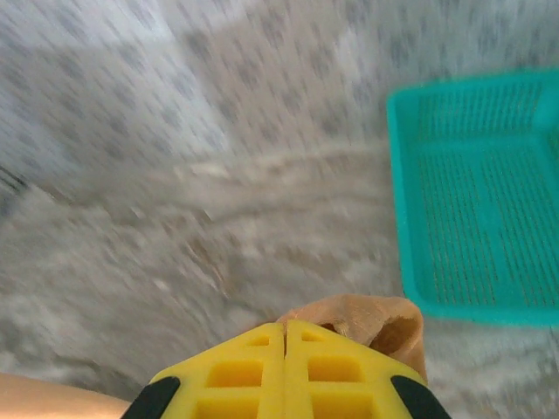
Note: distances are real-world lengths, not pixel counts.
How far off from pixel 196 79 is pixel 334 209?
1.014 ft

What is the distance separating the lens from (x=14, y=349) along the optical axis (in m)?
0.555

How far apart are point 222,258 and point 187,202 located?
0.149 meters

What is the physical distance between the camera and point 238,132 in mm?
649

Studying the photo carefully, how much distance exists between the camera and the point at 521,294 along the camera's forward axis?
419mm

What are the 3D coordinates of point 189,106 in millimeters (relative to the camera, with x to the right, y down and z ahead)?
(-163, -184, 605)

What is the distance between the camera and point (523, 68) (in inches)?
19.45

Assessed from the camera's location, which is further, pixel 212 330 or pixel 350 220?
pixel 350 220

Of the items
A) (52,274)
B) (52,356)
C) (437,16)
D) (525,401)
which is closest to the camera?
(525,401)

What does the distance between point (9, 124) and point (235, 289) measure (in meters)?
0.584

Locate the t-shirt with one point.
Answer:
(376,327)

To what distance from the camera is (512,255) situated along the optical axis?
1.465 ft

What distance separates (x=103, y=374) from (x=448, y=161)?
62.2 cm

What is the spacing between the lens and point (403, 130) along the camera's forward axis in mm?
526

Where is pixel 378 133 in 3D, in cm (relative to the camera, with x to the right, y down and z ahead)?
(17.6, -13.7, 61.2)

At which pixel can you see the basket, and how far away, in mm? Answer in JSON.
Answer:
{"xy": [475, 192], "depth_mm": 507}

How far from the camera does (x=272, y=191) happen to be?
607 millimetres

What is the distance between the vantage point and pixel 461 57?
488mm
